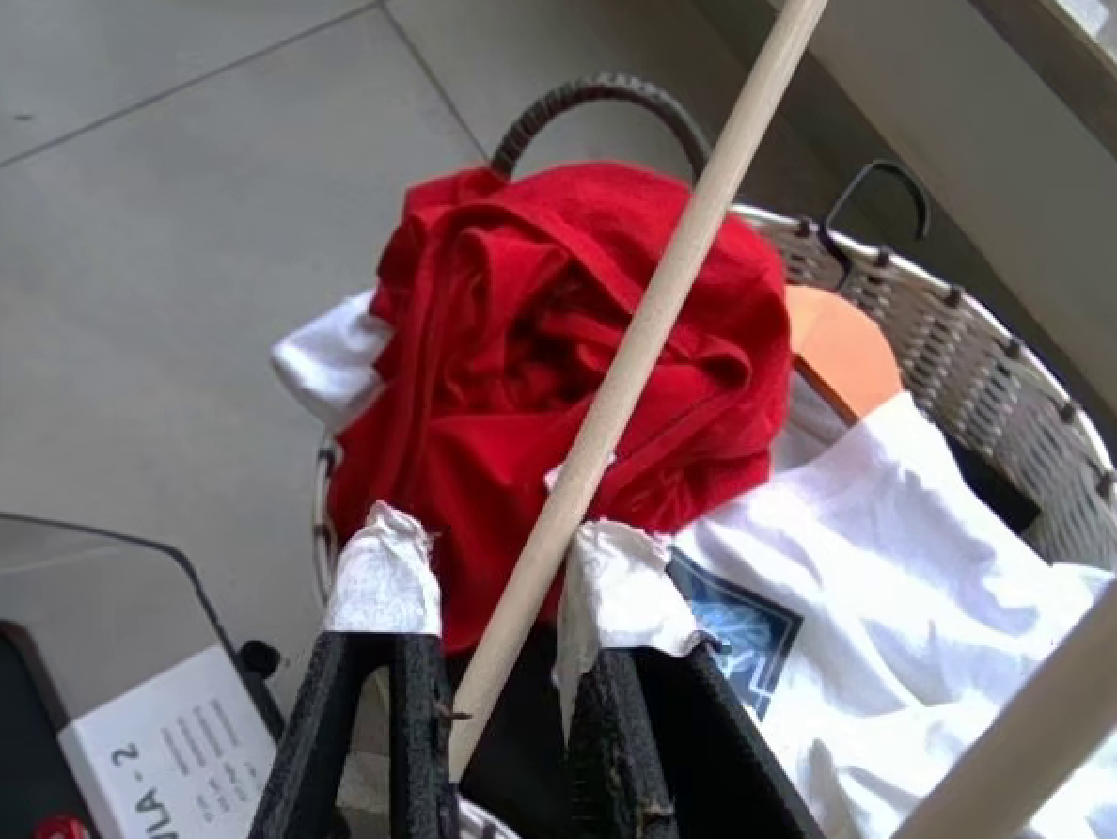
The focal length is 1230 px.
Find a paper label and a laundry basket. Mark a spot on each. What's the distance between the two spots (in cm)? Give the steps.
Paper label: at (170, 753), depth ≈ 62.1 cm
Laundry basket: at (988, 395), depth ≈ 58.3 cm
Gap across the image ≈ 43.3 cm
Depth gap = 62.1 − 58.3 = 3.8 cm
Distance = √(gap across the image² + depth gap²) = √(43.3² + 3.8²) = 43.5 cm
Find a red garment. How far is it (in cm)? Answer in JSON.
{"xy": [519, 258], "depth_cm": 49.7}
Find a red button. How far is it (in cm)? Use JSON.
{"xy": [61, 838], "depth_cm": 61.0}
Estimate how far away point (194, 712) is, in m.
0.63
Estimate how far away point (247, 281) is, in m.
1.03
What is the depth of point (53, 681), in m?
0.65
